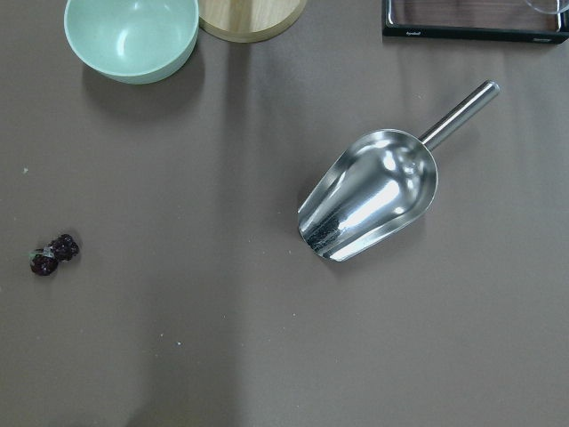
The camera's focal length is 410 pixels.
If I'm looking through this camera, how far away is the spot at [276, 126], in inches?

Maybe 17.8 inches.

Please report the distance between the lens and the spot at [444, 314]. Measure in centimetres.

Approximately 41.8 centimetres.

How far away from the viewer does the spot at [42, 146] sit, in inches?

The spot at [42, 146] sits about 17.5 inches away.

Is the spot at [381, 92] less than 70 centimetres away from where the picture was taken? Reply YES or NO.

YES

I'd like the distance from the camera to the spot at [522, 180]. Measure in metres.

0.444 metres or so.

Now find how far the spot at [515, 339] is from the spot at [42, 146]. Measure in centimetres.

About 53.5 centimetres.

